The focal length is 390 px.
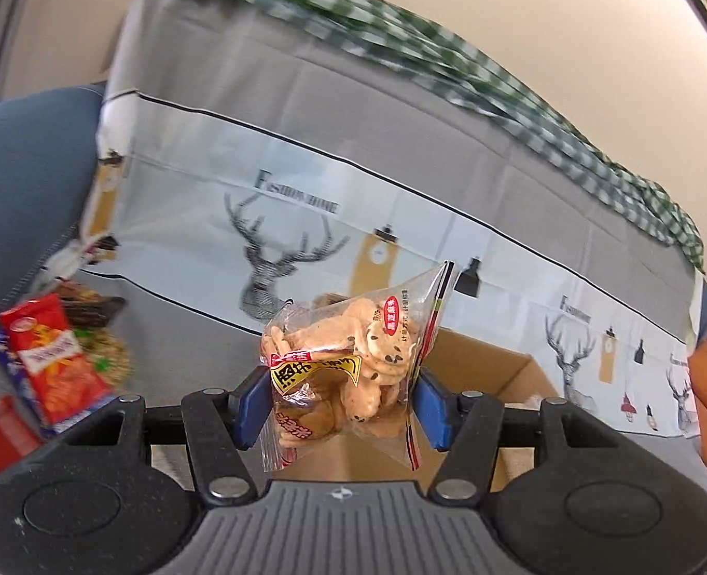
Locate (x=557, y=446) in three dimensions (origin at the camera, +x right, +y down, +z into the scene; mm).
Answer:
(44, 34, 69)

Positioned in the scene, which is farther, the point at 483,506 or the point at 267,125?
the point at 267,125

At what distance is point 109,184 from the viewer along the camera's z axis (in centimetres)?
39.6

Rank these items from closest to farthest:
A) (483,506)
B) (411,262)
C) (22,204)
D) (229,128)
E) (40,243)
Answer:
(483,506) < (22,204) < (40,243) < (229,128) < (411,262)

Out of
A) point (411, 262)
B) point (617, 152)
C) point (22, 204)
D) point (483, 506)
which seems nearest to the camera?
point (483, 506)

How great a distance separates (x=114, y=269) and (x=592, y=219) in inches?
34.70

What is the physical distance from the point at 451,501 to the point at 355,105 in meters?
0.575

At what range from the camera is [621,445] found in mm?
65

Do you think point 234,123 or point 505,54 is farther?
point 505,54

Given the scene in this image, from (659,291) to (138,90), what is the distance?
1.266 metres

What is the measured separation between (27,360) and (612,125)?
1.188m

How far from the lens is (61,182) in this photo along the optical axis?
31.5 centimetres

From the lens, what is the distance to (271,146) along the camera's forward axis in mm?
530

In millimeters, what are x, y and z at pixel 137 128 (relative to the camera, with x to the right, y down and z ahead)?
(-312, -231, 461)

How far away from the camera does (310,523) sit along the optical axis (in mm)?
52

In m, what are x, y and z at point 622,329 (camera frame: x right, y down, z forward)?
(0.669, 0.106, 0.785)

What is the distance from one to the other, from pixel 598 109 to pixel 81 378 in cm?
110.3

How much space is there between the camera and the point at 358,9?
461 millimetres

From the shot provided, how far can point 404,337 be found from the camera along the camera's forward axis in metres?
0.132

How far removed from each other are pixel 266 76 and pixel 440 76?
0.892 ft

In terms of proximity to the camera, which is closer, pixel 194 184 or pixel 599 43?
pixel 194 184

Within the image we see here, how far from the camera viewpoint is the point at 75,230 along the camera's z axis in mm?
382

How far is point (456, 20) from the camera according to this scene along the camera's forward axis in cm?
63.2
